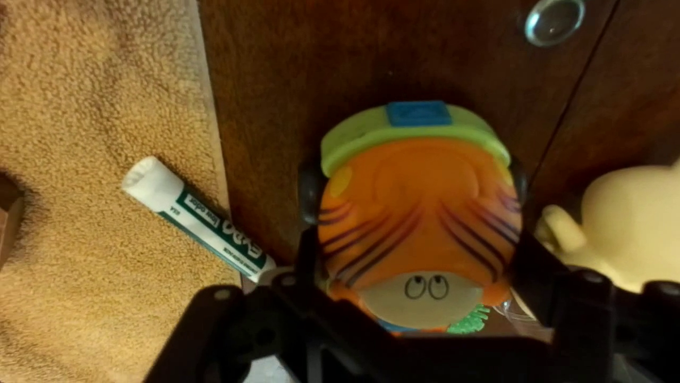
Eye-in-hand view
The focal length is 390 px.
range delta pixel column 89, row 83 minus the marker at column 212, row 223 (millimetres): -40
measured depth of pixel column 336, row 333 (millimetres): 88
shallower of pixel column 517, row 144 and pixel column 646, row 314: pixel column 646, row 314
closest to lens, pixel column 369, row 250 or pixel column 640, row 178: pixel column 369, row 250
